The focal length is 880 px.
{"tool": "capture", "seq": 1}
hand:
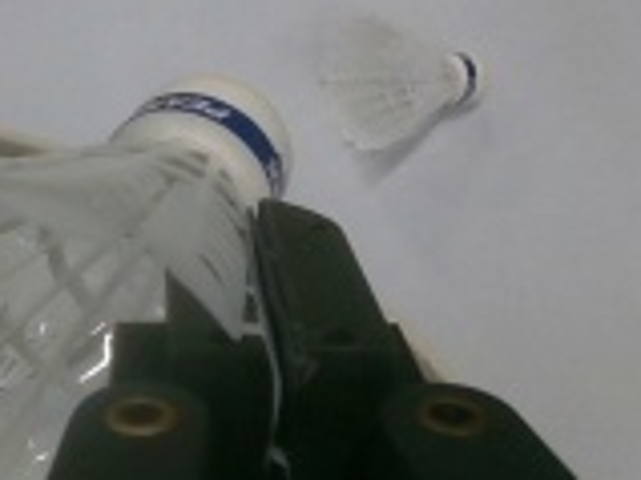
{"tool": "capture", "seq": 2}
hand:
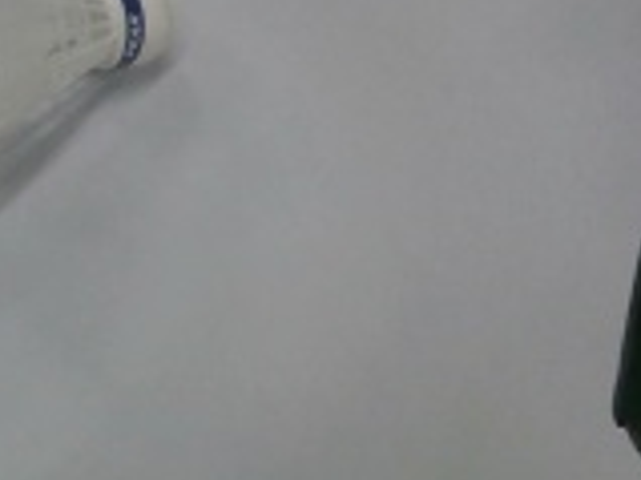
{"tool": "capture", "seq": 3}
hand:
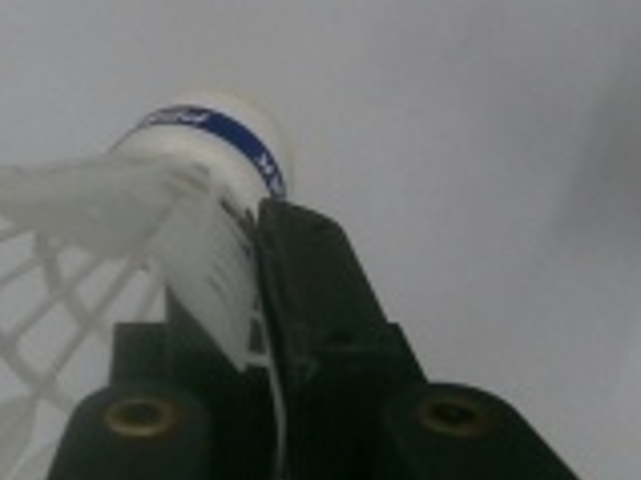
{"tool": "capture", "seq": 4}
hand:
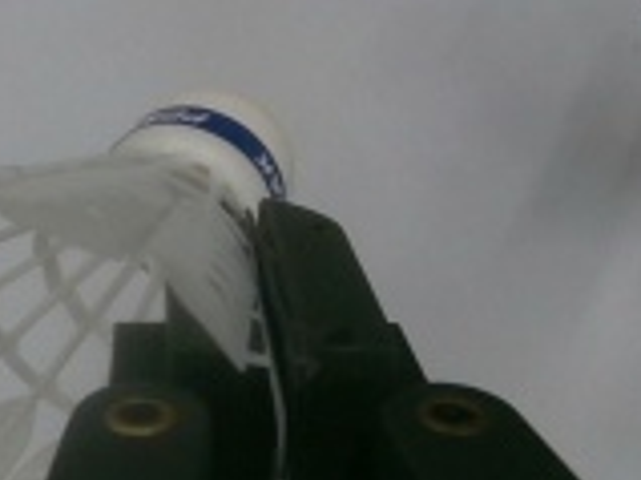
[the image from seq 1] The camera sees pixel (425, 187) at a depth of 448 millimeters.
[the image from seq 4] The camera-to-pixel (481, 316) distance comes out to 374 millimeters.
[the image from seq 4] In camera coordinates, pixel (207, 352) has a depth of 87 millimeters.
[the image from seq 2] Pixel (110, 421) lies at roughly 209 millimeters from the camera.
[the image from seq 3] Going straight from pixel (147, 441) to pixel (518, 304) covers 274 millimeters.
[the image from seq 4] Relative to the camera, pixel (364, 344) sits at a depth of 82 millimeters.
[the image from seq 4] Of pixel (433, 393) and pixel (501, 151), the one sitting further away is pixel (501, 151).
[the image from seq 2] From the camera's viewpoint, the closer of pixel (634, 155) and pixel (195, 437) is pixel (195, 437).
